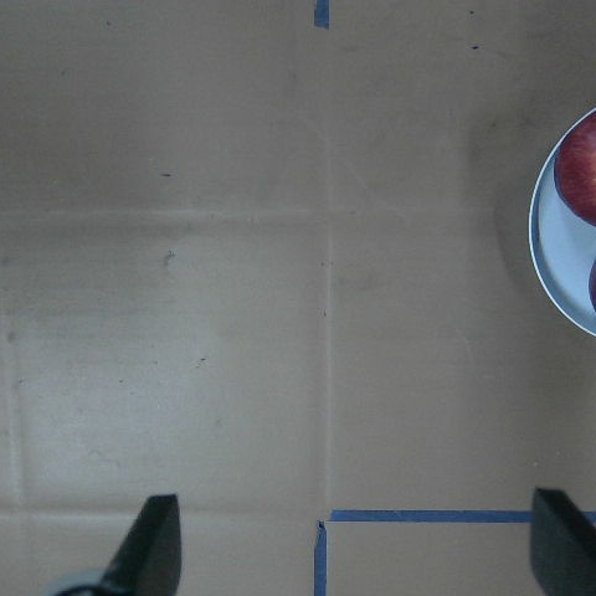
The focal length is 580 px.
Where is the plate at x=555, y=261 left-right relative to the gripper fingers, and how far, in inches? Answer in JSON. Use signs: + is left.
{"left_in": -6.4}
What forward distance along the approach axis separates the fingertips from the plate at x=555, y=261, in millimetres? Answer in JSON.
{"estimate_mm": 260}
